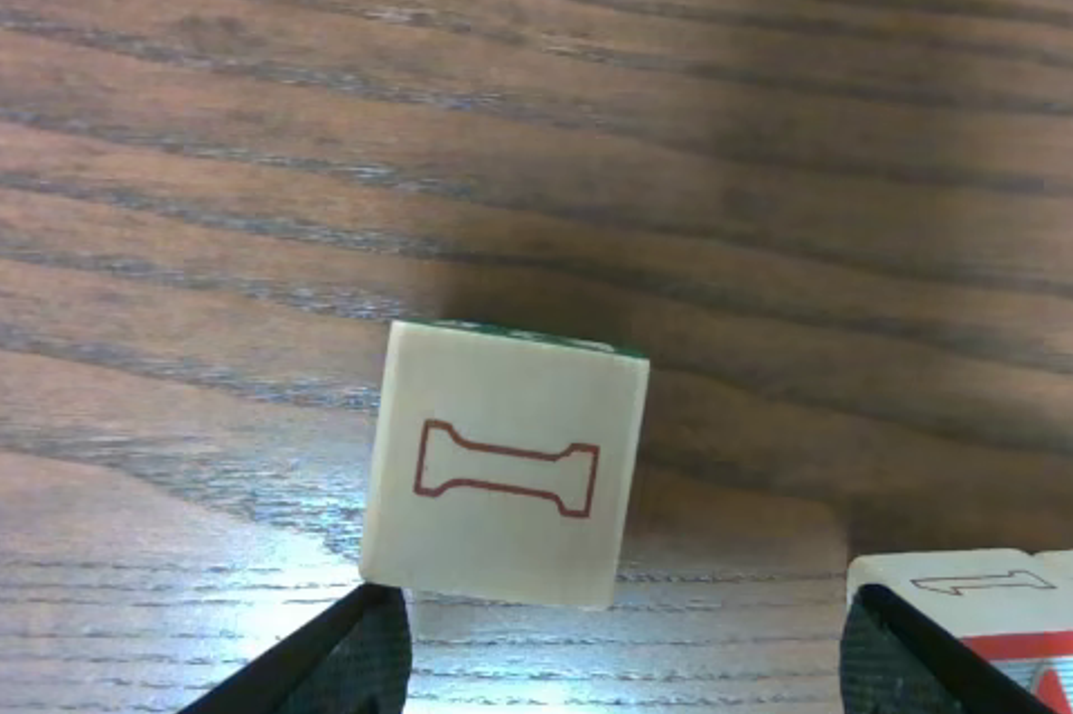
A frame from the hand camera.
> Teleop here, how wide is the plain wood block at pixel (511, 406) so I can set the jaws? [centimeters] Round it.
3cm
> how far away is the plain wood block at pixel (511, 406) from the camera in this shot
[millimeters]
81mm
